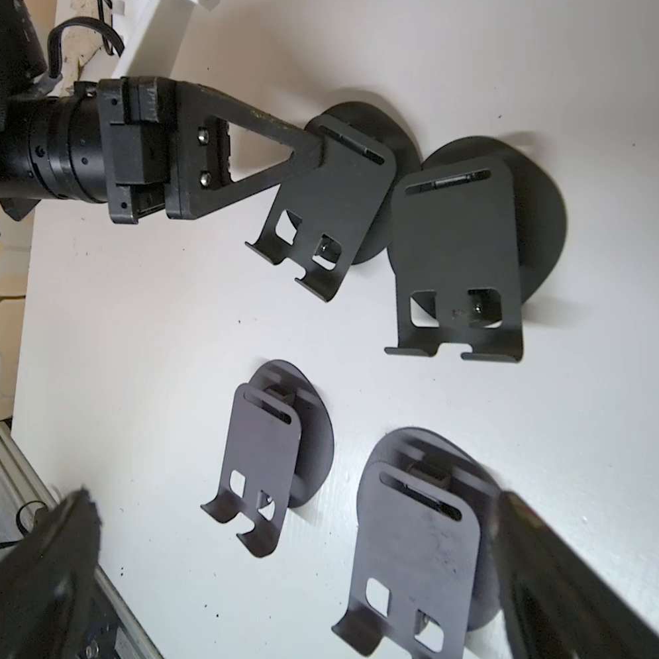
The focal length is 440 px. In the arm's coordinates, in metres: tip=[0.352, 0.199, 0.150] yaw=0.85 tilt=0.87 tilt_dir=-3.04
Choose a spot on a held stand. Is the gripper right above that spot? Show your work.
Held stand: at (340, 193)
Where the gripper would land: (503, 412)
Gap right in the picture ≈ -0.077 m
Gap up in the picture ≈ 0.104 m
Picture right, in the arm's axes = (cos(yaw), sin(yaw)) = (cos(0.85), sin(0.85)) = (0.660, 0.751)
Picture up, in the arm's axes = (-sin(yaw), cos(yaw)) = (-0.751, 0.660)
Move = gap right · picture right + gap up · picture up = -0.077 · (0.660, 0.751) + 0.104 · (-0.751, 0.660) = (-0.129, 0.011) m
Target = tip + move = (0.352, 0.199) + (-0.129, 0.011) = (0.223, 0.210) m
Length of the move = √((-0.129)² + 0.011²) = 0.129 m
Lined up (within 0.02 m)? 0.129 ≥ 0.02, so no
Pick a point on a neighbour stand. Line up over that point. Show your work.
Neighbour stand: at (465, 251)
Where the gripper would land: (503, 412)
Gap right in the picture ≈ -0.009 m
Gap up in the picture ≈ 0.069 m
Picture right, in the arm's axes = (cos(yaw), sin(yaw)) = (cos(0.85), sin(0.85)) = (0.660, 0.751)
Picture up, in the arm's axes = (-sin(yaw), cos(yaw)) = (-0.751, 0.660)
Move = gap right · picture right + gap up · picture up = -0.009 · (0.660, 0.751) + 0.069 · (-0.751, 0.660) = (-0.058, 0.039) m
Target = tip + move = (0.352, 0.199) + (-0.058, 0.039) = (0.294, 0.238) m
Length of the move = √((-0.058)² + 0.039²) = 0.070 m
Lined up to begin with (within 0.02 m)? 0.070 ≥ 0.02, so no
